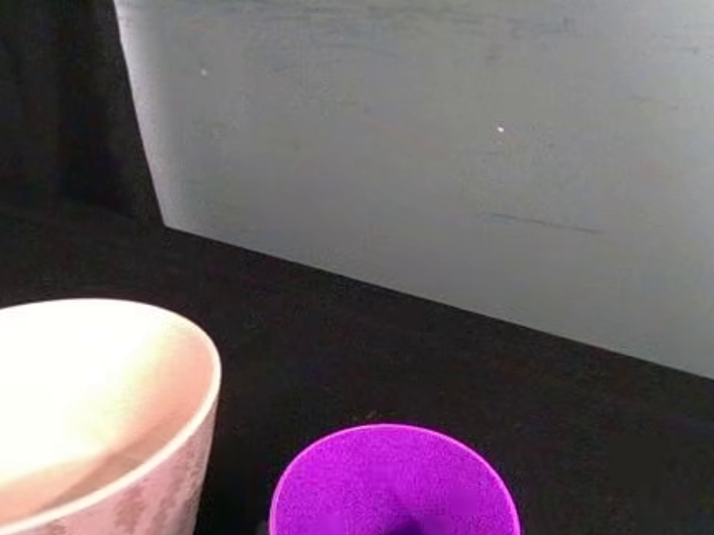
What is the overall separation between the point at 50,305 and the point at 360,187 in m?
0.549

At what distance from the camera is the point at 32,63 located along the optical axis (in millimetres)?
789

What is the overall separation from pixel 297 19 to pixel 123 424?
0.588 metres

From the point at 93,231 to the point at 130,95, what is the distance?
1.161ft

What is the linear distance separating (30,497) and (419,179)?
0.559m

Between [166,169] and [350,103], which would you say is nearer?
[350,103]

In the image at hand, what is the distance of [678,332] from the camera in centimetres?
64.9

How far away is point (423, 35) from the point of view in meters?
0.677

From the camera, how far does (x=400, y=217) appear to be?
0.773 m

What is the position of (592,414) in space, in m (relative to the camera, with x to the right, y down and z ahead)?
(0.116, 0.073, 0.321)

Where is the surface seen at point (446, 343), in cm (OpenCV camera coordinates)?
(5.2, 4.4, 37.7)

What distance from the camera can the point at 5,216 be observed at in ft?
1.866

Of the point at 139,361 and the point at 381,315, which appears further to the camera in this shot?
the point at 381,315

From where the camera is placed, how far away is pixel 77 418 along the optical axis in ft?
0.898

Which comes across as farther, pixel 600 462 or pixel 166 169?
pixel 166 169

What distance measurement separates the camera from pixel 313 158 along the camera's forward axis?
80.8 cm

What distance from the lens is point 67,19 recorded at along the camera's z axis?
0.780 m

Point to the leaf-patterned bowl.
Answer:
(14, 453)
